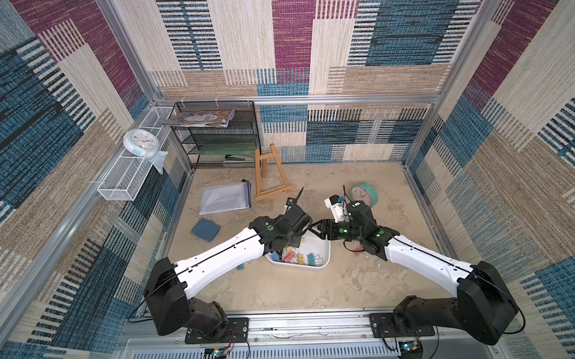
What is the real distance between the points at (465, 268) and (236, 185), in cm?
94.5
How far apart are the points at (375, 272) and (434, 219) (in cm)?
42.9
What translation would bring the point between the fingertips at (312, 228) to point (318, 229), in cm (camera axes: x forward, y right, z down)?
1.6, 2.5, 0.7
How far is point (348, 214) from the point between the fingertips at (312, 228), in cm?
18.6
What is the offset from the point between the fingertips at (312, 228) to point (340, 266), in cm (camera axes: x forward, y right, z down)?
6.9, 11.5, 16.2
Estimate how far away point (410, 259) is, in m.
0.531
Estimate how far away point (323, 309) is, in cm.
80.6
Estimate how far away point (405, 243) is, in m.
0.562
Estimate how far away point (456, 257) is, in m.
0.919
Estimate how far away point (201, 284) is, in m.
0.434
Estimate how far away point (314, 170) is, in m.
1.203
